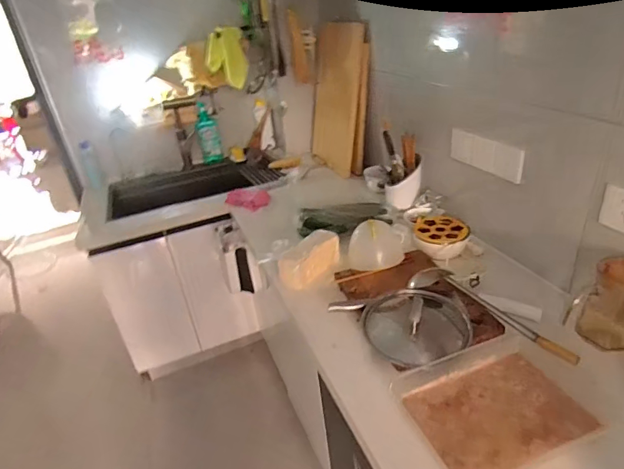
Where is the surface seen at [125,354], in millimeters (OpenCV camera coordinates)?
(-823, 532, 1907)

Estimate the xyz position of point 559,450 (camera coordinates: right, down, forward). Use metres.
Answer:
(0.373, 0.325, 0.650)

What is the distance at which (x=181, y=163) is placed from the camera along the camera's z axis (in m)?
2.022

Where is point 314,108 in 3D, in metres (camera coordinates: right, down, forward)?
(0.009, -0.573, 1.968)

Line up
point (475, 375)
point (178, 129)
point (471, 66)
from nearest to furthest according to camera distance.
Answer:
point (475, 375) → point (178, 129) → point (471, 66)

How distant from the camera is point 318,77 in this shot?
6.169ft

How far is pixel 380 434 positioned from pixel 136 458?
1365mm

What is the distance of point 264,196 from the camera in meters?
1.654

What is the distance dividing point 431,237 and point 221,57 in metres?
1.140

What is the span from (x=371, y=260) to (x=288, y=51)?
3.610ft

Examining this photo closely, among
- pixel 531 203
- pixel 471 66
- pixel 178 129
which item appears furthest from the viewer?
pixel 471 66

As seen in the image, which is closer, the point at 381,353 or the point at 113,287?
the point at 381,353

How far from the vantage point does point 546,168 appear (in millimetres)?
999

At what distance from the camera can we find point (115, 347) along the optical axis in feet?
6.260

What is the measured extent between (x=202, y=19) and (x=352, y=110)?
100.6cm

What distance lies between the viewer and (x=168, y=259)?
6.085ft

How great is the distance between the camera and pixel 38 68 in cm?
170.3

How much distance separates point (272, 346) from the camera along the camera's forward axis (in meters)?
1.935

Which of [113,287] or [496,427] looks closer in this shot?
[496,427]

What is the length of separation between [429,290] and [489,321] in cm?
14.4

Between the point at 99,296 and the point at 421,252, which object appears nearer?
the point at 421,252

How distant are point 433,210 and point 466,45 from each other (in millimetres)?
1245

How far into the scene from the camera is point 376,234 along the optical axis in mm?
1125
